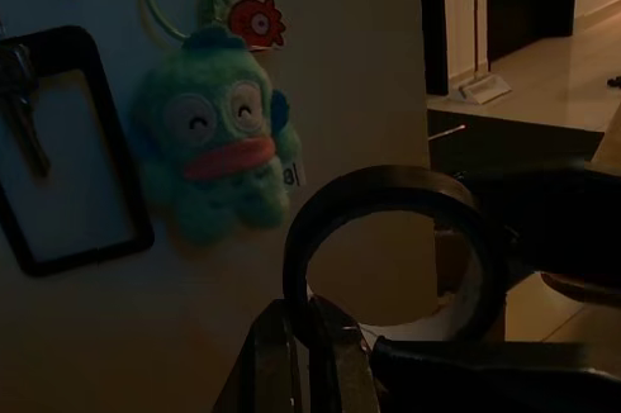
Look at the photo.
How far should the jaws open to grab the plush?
0.078 m
